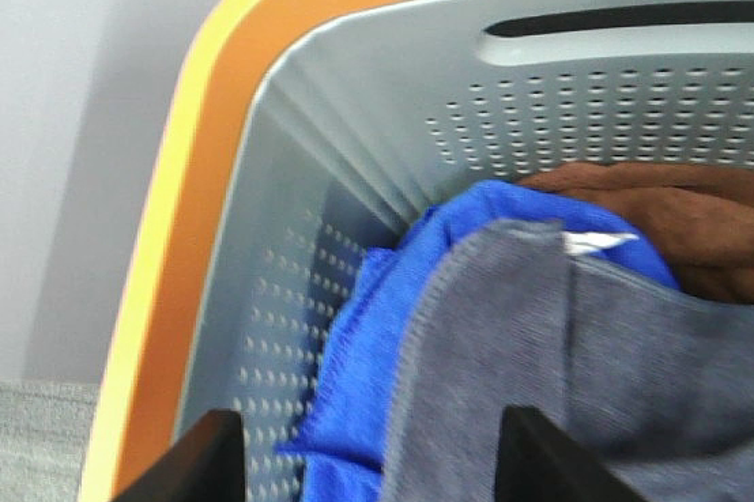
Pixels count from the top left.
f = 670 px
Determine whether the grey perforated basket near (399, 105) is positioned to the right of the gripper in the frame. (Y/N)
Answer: Y.
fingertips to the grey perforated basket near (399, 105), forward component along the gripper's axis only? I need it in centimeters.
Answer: Around 14.3 cm.
